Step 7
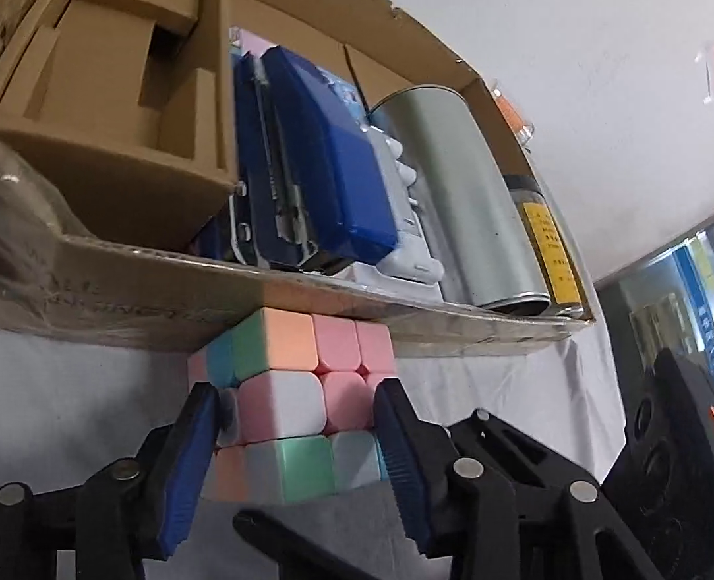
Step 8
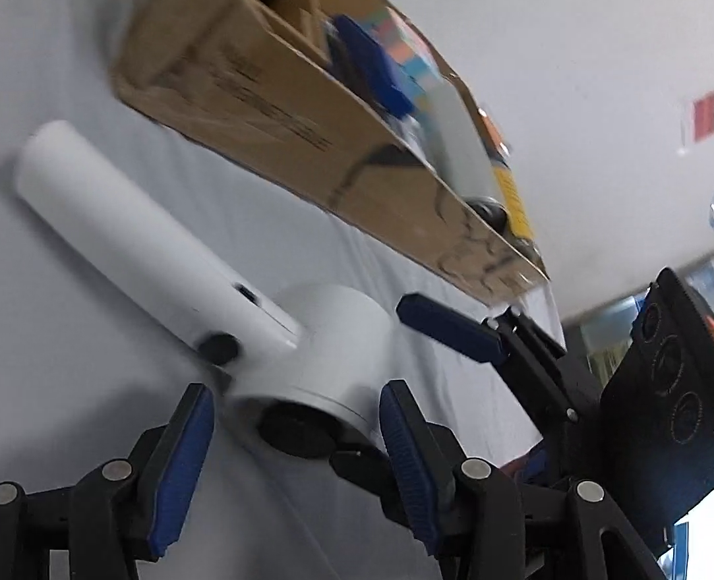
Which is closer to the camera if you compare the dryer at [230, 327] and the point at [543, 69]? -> the dryer at [230, 327]
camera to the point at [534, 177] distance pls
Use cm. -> 119.3 cm.
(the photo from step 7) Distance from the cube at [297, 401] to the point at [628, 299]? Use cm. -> approx 287.3 cm
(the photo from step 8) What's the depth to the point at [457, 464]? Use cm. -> Its depth is about 8.3 cm.
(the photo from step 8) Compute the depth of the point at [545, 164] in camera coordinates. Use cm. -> The camera is 114.1 cm from the point at [545, 164].
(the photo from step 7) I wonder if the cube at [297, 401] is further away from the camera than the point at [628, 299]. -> no
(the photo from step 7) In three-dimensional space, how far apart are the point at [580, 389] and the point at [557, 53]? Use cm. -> I'd say 71.2 cm.
